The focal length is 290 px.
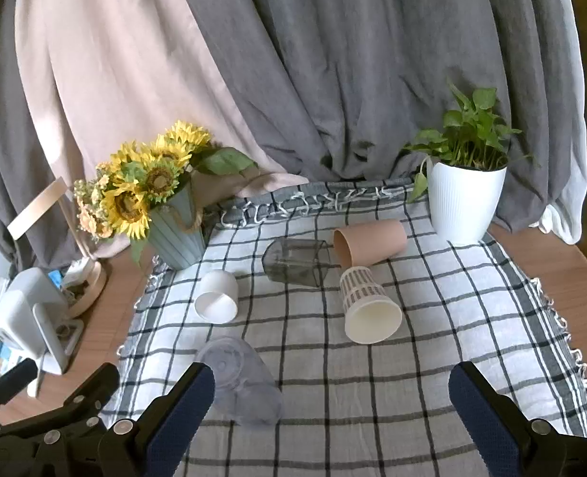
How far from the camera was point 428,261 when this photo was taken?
0.446m

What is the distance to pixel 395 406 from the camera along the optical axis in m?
0.275

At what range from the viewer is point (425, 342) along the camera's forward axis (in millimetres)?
333

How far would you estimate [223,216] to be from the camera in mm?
657

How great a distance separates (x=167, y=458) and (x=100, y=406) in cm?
9.0

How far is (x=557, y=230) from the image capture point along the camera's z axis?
16.51 inches

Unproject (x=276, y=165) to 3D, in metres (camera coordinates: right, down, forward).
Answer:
(-0.044, -0.174, 0.685)

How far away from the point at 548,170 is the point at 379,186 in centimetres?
35.5

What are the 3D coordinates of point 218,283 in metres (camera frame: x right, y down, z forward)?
(-0.111, 0.064, 0.423)

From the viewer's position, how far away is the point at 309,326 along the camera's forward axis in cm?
39.9

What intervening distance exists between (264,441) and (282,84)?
0.545 meters

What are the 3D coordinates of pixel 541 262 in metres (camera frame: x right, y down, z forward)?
(0.436, 0.026, 0.385)

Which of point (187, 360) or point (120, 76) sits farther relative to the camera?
point (120, 76)

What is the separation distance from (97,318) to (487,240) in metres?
0.808

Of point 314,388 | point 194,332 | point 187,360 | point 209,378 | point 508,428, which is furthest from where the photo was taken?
point 194,332

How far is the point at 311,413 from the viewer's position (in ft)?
0.964

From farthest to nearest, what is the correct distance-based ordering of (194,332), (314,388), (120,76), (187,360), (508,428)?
(120,76), (194,332), (187,360), (314,388), (508,428)

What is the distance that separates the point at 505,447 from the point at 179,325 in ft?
1.584

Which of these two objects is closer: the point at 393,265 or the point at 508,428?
the point at 508,428

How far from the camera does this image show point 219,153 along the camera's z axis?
54.5cm

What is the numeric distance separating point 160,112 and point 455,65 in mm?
578

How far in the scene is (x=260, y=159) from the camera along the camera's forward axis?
2.191 ft
